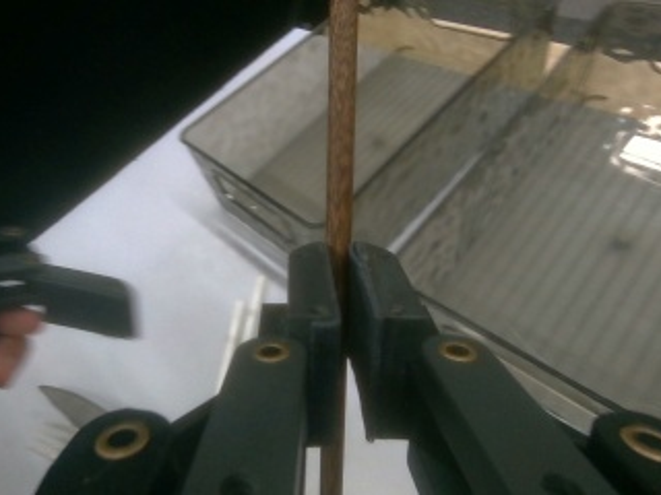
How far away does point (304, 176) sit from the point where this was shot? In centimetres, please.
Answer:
38.3 centimetres
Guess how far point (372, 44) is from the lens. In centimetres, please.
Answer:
44.4 centimetres
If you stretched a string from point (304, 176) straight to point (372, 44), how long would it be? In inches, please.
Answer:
6.5 inches
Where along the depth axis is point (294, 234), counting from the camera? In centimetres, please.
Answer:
28.4 centimetres
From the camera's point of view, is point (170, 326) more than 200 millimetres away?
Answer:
Yes
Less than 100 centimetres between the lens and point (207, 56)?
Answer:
Yes
